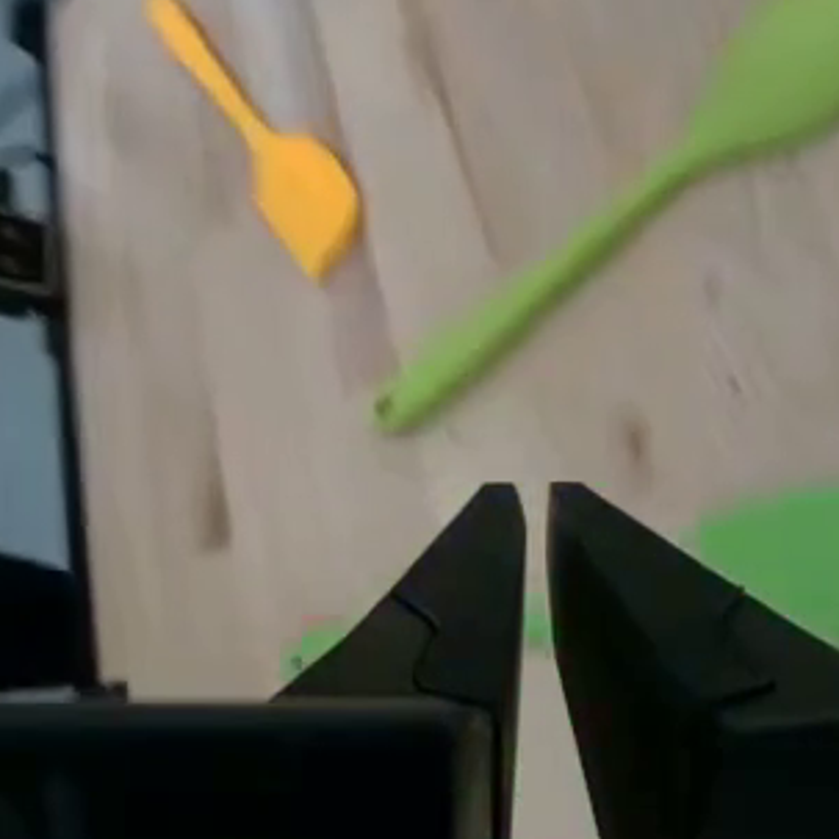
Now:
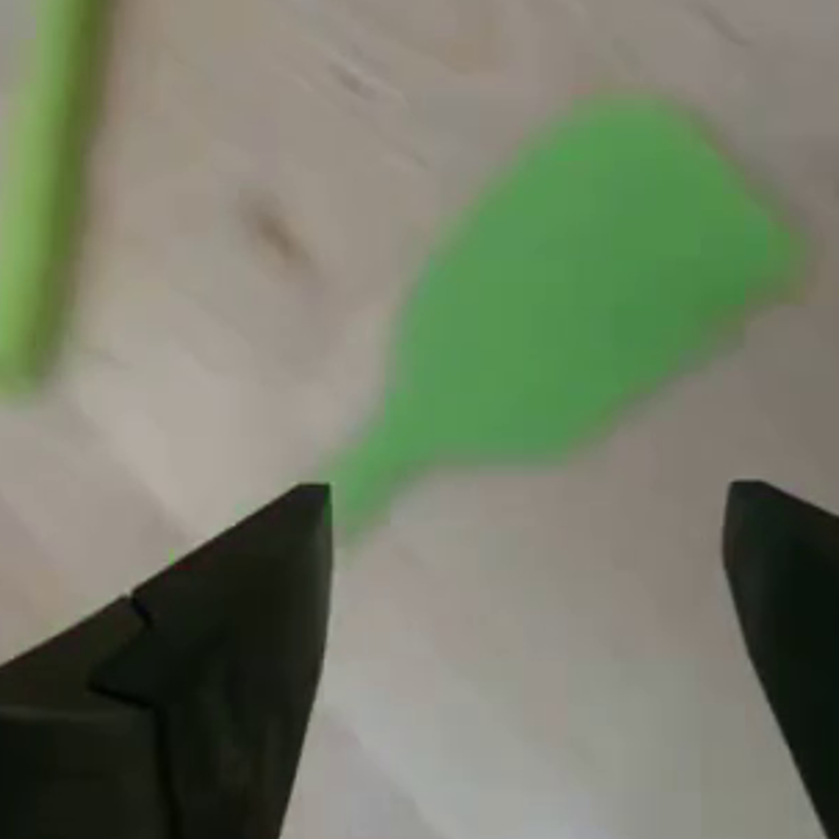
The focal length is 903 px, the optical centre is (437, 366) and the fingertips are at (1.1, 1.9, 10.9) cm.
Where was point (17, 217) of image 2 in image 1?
[471, 339]
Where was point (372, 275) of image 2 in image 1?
[684, 500]
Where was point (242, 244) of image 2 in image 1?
[606, 432]
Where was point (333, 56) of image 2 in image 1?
[732, 366]
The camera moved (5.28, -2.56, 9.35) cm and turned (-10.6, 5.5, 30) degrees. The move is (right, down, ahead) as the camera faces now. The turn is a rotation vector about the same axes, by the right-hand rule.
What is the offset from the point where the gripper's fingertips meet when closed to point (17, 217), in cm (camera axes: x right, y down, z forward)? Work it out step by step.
Match in image 1: (471, 339)
Lens distortion: small
With the camera's turn undone = (471, 339) rotated by (10.6, -5.5, -30) degrees = (326, 185)
Parallax in x = 326 − 17 = 309 px
Pixels from centre = 326 − 437 = -111 px
Depth = (focal length × move right − pixels from centre × move ahead) / parallax = (903 × 5.28 − (-111) × 9.35) / 309 = (4767.84 − (-1037.85)) / 309 = 5805.69 / 309 = 18.8 cm
Right of the camera = (x − centre x) × depth / focal length = (17 − 437) × 18.8 / 903 = -8.7 cm
Down from the camera = (y − centre y) × depth / focal length = (217 − 366) × 18.8 / 903 = -3.1 cm
Offset = (right, down, depth) − fingertips = (-8.7, -3.1, 18.8) − (1.1, 1.9, 10.9) = (-9.8, -5.0, 7.9) cm
Between the fingers? no
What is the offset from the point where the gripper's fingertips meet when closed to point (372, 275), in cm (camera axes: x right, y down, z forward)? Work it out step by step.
Match in image 1: (684, 500)
Lens distortion: small
With the camera's turn undone = (684, 500) rotated by (10.6, -5.5, -30) degrees = (587, 222)
Parallax in x = 587 − 372 = 215 px
Pixels from centre = 587 − 437 = 150 px
Depth = (focal length × move right − pixels from centre × move ahead) / parallax = (903 × 5.28 − 150 × 9.35) / 215 = (4767.84 − 1402.5) / 215 = 3365.34 / 215 = 15.7 cm
Right of the camera = (x − centre x) × depth / focal length = (372 − 437) × 15.7 / 903 = -1.1 cm
Down from the camera = (y − centre y) × depth / focal length = (275 − 366) × 15.7 / 903 = -1.6 cm
Offset = (right, down, depth) − fingertips = (-1.1, -1.6, 15.7) − (1.1, 1.9, 10.9) = (-2.2, -3.5, 4.8) cm
Between the fingers? no
